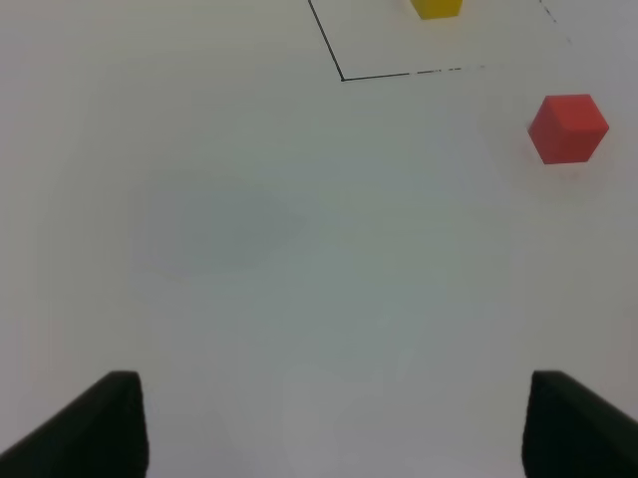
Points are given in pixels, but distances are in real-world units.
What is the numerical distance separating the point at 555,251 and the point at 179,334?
0.862 ft

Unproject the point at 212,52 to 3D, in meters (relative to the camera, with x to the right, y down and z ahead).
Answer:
(-0.099, -0.169, 0.537)

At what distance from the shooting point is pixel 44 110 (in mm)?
475

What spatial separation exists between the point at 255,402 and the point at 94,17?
40.1 cm

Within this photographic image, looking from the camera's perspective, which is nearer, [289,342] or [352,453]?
[352,453]

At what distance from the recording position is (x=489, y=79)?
54.5cm

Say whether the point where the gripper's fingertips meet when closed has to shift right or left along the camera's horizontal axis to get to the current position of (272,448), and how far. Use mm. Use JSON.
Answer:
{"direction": "left", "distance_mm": 31}

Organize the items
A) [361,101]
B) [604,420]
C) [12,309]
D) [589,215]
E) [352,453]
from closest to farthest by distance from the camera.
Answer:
1. [604,420]
2. [352,453]
3. [12,309]
4. [589,215]
5. [361,101]

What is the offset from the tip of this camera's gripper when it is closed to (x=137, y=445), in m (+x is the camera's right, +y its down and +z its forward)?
(-0.039, 0.009, -0.007)

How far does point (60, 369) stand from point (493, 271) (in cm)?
27.9

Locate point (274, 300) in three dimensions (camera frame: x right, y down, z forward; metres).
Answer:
(-0.032, 0.037, 0.385)

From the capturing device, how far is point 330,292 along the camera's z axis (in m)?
0.39

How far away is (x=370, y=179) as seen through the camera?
45.8 centimetres

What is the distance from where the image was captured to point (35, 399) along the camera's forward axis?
0.33m

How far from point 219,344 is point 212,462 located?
0.229 feet

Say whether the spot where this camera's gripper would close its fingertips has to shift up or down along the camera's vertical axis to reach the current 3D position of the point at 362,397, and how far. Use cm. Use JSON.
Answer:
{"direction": "down", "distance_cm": 5.9}

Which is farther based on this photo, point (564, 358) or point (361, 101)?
point (361, 101)

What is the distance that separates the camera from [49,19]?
54.7 cm

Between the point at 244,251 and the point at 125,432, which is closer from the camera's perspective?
the point at 125,432

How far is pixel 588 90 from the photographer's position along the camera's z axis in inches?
21.54

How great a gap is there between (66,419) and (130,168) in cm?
37.1

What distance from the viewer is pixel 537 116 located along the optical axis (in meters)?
0.49

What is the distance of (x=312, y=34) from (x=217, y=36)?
87 millimetres

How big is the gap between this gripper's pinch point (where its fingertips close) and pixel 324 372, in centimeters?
23.8

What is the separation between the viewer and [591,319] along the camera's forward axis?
396 millimetres

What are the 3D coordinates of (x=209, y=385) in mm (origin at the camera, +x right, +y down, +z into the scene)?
(-65, 82, 346)

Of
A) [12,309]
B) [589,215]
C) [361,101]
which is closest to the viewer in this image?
[12,309]
